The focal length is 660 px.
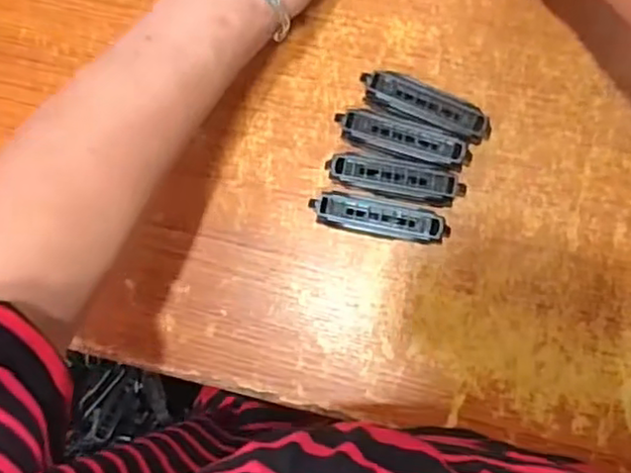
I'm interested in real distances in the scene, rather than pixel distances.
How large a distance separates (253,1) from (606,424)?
1.024 ft

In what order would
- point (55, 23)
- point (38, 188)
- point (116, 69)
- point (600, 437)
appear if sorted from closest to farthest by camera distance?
point (38, 188) → point (116, 69) → point (600, 437) → point (55, 23)

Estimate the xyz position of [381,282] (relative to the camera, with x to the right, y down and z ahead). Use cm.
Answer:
(4.1, 2.9, 40.8)

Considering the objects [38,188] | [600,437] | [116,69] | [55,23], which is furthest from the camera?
[55,23]

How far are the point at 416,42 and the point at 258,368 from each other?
0.23 m

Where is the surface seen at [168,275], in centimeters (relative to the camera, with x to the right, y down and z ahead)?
(-9.5, 2.5, 42.8)

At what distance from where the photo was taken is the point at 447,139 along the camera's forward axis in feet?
1.28

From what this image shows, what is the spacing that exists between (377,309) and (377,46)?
0.17m

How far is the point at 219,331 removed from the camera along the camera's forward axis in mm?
413

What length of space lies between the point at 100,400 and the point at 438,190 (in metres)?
0.48

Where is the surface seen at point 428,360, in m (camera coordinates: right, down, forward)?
(0.069, 0.076, 0.400)

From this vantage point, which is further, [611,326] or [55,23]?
[55,23]

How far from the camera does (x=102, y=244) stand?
300 millimetres

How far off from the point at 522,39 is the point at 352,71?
10.8 cm

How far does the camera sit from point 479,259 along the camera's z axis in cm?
40.3

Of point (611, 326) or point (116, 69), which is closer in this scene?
point (116, 69)

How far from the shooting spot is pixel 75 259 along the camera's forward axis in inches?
11.43

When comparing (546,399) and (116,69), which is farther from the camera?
(546,399)

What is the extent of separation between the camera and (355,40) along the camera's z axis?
1.388ft

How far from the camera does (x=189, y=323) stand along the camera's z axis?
1.361ft

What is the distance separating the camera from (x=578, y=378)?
1.282 ft

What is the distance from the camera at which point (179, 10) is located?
0.33m
